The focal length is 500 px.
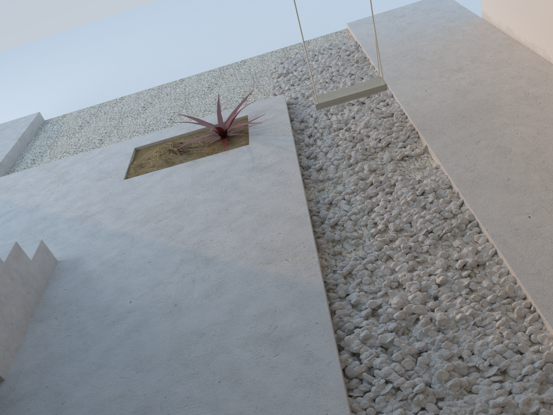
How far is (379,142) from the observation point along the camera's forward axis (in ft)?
11.4

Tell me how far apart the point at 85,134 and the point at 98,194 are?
1.77 metres

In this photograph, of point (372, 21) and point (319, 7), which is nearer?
point (372, 21)

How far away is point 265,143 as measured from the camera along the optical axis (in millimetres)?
3723

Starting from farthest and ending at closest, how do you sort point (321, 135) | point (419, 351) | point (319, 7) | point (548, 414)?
point (319, 7)
point (321, 135)
point (419, 351)
point (548, 414)

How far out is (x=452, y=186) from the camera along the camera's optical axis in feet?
9.34

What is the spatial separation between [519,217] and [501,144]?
0.71 m

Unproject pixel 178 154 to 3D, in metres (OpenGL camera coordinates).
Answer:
(-0.77, 0.41, -3.97)

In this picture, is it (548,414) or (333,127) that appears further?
(333,127)

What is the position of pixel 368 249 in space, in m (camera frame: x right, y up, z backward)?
(0.49, -0.23, -2.63)

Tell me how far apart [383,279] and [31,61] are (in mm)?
12549

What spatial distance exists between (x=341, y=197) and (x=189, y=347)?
1.33 metres

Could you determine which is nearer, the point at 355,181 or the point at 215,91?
the point at 355,181

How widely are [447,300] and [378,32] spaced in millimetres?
3711

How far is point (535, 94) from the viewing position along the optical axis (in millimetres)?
3357

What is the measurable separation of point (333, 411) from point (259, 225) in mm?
1316

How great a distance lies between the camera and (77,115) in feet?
19.3

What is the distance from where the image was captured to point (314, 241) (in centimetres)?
262

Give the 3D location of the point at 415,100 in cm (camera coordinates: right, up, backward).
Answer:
(103, 78, -375)

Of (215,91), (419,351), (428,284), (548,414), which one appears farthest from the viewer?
(215,91)

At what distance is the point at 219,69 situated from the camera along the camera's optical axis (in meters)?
5.80

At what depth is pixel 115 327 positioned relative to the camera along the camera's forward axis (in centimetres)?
249

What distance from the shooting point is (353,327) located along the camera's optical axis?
2153 millimetres
